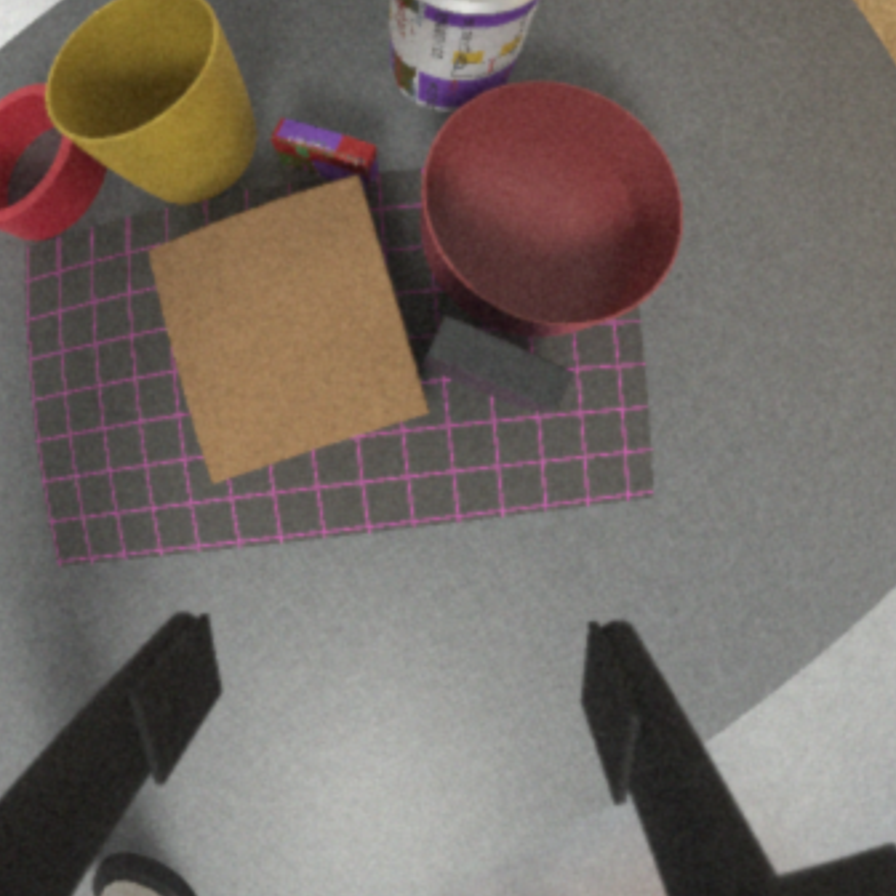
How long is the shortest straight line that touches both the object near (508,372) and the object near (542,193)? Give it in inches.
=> around 0.6 in
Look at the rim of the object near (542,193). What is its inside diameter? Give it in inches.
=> around 5.2 in
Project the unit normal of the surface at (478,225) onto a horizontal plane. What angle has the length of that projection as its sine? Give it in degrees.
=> around 0 deg
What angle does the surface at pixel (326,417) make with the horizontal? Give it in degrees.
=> around 0 deg
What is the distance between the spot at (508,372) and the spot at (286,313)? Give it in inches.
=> around 4.2 in
